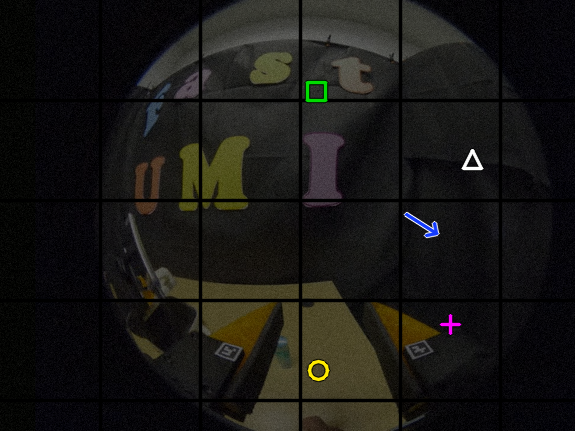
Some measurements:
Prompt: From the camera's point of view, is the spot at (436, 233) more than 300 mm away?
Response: yes

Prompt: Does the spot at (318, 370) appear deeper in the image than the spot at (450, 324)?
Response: no

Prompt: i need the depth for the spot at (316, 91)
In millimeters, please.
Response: 689

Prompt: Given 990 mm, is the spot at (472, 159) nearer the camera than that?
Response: yes

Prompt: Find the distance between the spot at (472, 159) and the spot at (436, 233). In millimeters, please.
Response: 396

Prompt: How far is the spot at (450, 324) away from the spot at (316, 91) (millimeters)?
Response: 1299

